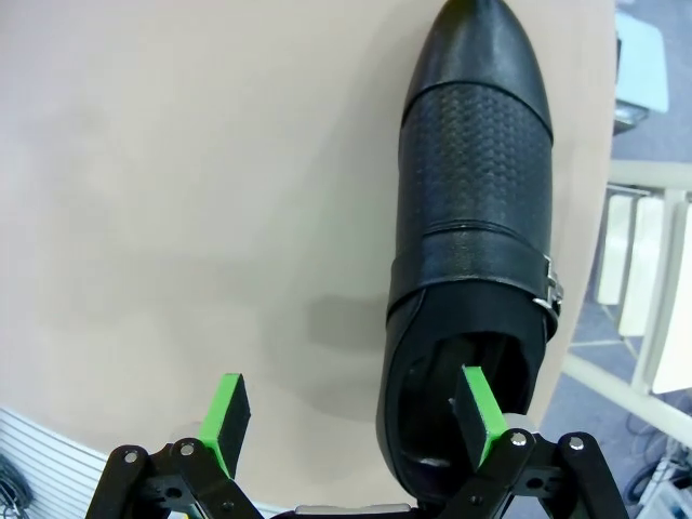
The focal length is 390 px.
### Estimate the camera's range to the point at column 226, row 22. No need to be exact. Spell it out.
eight inches

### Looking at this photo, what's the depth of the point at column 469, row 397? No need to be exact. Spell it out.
five inches

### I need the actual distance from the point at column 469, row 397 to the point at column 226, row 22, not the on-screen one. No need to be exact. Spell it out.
ten inches

